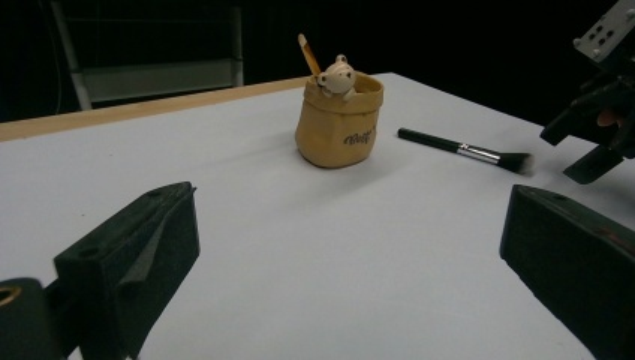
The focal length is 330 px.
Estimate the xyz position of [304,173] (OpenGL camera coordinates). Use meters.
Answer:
(-0.013, 0.007, -0.321)

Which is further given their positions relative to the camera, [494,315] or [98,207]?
[98,207]

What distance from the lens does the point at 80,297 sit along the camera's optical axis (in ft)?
0.18

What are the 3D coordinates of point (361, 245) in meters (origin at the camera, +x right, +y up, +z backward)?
(0.033, -0.049, -0.246)

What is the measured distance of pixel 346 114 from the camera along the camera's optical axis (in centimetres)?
30.0

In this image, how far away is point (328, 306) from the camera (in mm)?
198

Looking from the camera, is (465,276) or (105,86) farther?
(105,86)

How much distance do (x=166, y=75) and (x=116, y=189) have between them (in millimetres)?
1551

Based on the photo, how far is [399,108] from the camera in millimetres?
495

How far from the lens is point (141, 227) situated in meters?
0.07

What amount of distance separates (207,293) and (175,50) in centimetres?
167.7

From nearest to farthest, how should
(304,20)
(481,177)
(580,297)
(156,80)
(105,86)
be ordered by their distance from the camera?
1. (580,297)
2. (481,177)
3. (105,86)
4. (156,80)
5. (304,20)

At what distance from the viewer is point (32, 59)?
1.28 meters

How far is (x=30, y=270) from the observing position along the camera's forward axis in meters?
0.20

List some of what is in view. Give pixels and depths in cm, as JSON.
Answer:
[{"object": "tan pouch-shaped cup", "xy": [340, 123], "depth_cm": 30.3}]

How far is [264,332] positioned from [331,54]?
1.51 meters

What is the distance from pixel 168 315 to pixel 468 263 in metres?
0.21

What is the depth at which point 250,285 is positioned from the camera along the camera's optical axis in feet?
0.67
